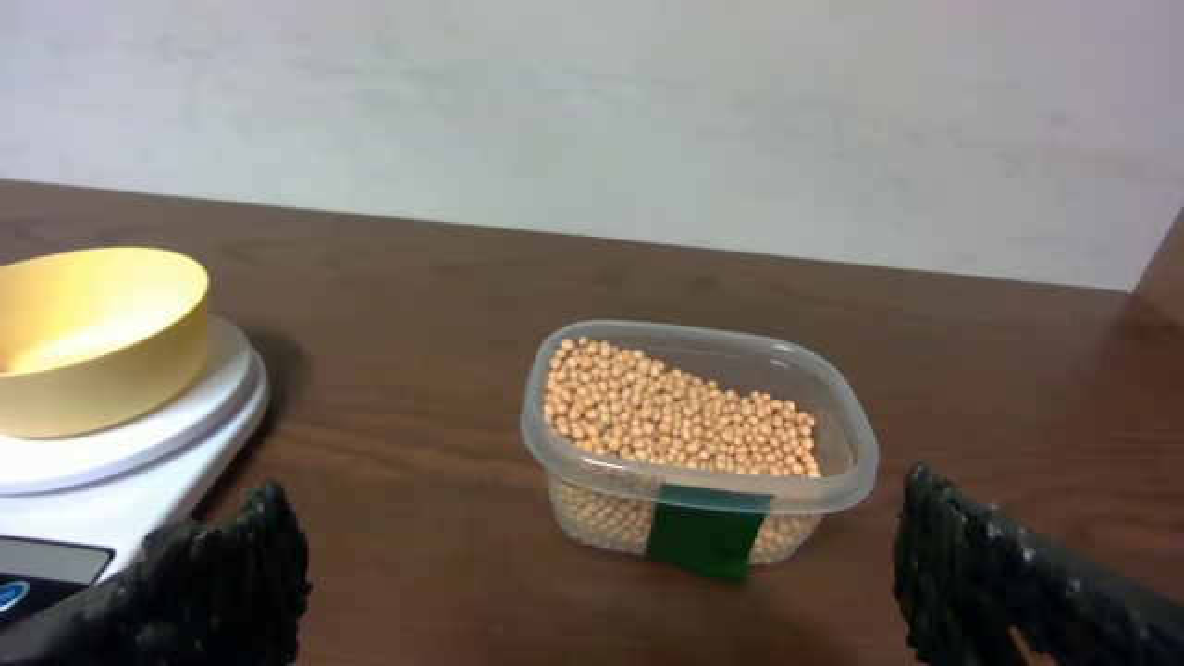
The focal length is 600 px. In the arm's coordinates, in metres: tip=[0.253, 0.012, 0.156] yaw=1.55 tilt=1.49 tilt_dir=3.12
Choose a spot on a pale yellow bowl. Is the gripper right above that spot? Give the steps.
Pale yellow bowl: at (89, 337)
Where the gripper would land: below the image
Error right in the image ~ -0.264 m
Error up in the image ~ 0.212 m
Image right, in the arm's axes = (cos(yaw), sin(yaw)) = (cos(1.55), sin(1.55)) = (0.021, 1.000)
Image up, in the arm's axes = (-sin(yaw), cos(yaw)) = (-1.000, 0.021)
Move = error right * image right + error up * image up = -0.264 * (0.021, 1.000) + 0.212 * (-1.000, 0.021) = (-0.218, -0.260) m
Goal = tip + move = (0.253, 0.012) + (-0.218, -0.260) = (0.035, -0.248) m
Distance to move = sqrt((-0.218)**2 + (-0.260)**2) = 0.339 m
Lined up (within 0.02 m)? 0.339 >= 0.02, so no
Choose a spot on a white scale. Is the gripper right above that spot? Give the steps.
White scale: at (128, 454)
Where the gripper would land: below the image
Error right in the image ~ -0.202 m
Error up in the image ~ 0.142 m
Image right, in the arm's axes = (cos(yaw), sin(yaw)) = (cos(1.55), sin(1.55)) = (0.021, 1.000)
Image up, in the arm's axes = (-sin(yaw), cos(yaw)) = (-1.000, 0.021)
Move = error right * image right + error up * image up = -0.202 * (0.021, 1.000) + 0.142 * (-1.000, 0.021) = (-0.146, -0.199) m
Goal = tip + move = (0.253, 0.012) + (-0.146, -0.199) = (0.107, -0.187) m
Distance to move = sqrt((-0.146)**2 + (-0.199)**2) = 0.247 m
Lined up (within 0.02 m)? 0.247 >= 0.02, so no
